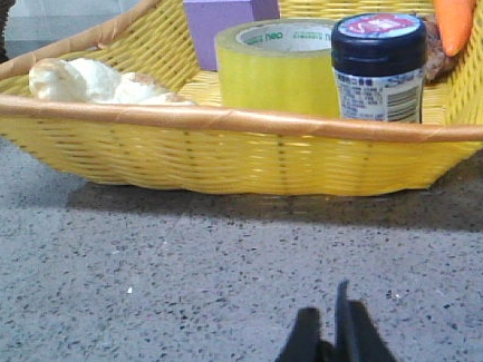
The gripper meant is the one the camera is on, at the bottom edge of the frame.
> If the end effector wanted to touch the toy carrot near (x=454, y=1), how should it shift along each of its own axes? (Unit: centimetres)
right by 9.7 centimetres / up by 6.3 centimetres / forward by 35.8 centimetres
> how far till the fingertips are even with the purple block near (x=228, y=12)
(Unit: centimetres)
approx. 36.7 centimetres
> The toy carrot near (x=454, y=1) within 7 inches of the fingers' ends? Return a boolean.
false
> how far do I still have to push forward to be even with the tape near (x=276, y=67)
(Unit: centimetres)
approx. 23.7 centimetres
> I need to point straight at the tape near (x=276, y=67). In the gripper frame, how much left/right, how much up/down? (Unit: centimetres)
left by 3.2 centimetres / up by 2.9 centimetres
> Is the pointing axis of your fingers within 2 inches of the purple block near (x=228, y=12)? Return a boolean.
false
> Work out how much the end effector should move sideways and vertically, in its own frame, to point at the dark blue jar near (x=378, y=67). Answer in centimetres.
right by 2.3 centimetres / up by 3.7 centimetres
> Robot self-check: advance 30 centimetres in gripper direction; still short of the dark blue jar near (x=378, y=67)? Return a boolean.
false
